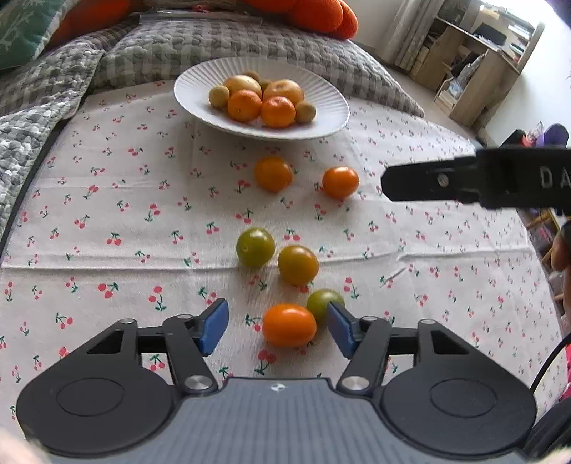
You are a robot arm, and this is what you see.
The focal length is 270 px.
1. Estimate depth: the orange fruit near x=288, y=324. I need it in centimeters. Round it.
16 centimeters
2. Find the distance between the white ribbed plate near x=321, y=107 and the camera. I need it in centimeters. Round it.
30 centimeters
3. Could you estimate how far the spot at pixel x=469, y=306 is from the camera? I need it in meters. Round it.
0.23 meters
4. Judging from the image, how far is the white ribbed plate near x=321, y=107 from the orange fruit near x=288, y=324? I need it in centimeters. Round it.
27 centimeters
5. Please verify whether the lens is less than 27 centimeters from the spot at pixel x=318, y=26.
no
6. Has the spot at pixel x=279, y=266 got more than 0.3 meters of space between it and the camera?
no
